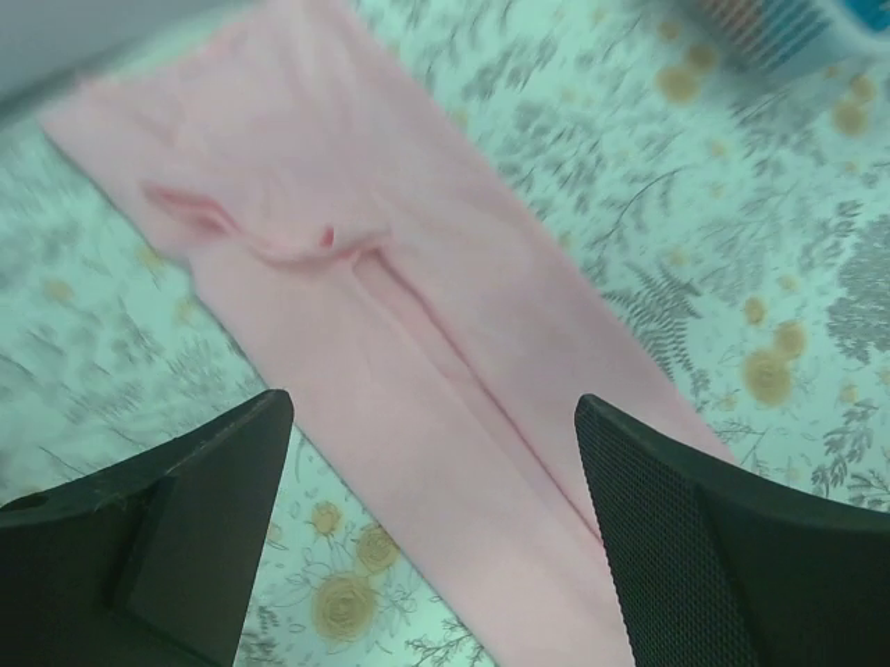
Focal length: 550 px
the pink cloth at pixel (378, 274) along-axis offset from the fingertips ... 198 mm
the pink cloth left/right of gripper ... Left
